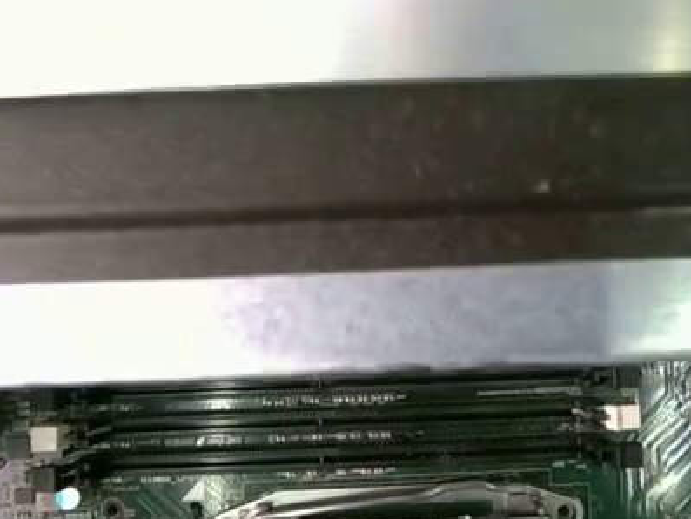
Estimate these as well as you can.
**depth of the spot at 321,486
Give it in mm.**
Roughly 190 millimeters

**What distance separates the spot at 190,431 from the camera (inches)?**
Roughly 7.7 inches

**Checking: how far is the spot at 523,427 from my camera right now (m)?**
Roughly 0.185 meters

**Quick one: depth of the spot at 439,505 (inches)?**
Roughly 7.3 inches

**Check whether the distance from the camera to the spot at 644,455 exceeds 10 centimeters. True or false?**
True

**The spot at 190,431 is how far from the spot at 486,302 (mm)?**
Roughly 165 millimeters

